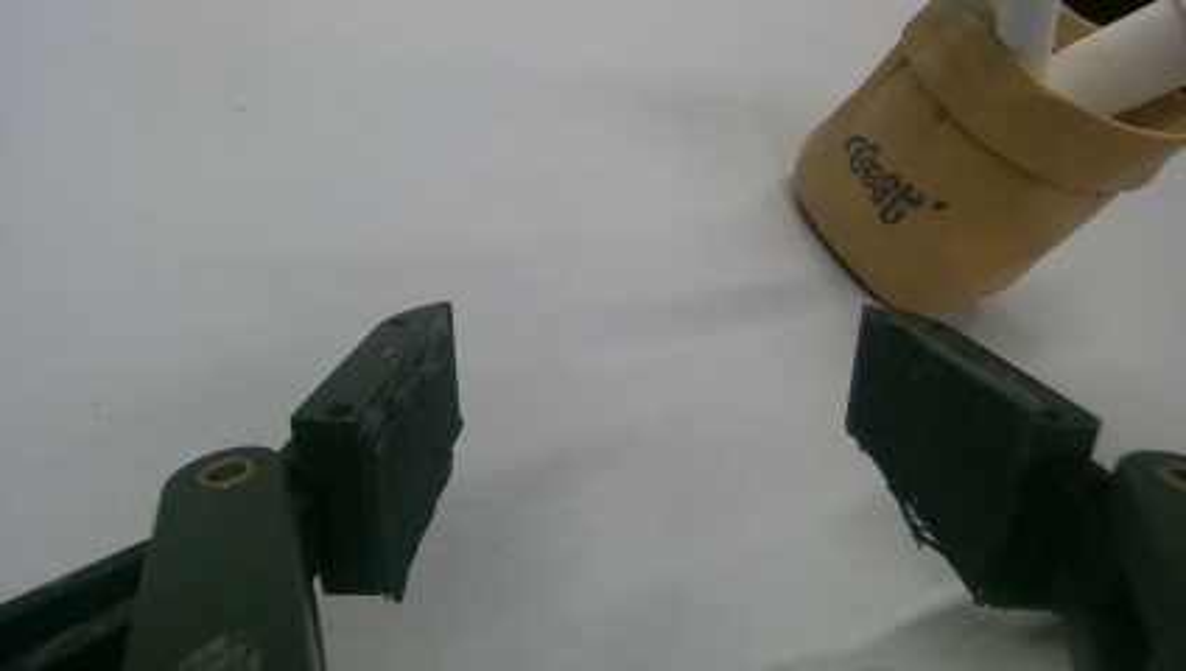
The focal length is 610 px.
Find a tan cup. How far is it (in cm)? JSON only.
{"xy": [949, 197], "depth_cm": 17.0}
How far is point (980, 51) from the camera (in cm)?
15.5
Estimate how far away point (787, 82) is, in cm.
28.2
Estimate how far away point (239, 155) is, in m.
0.167
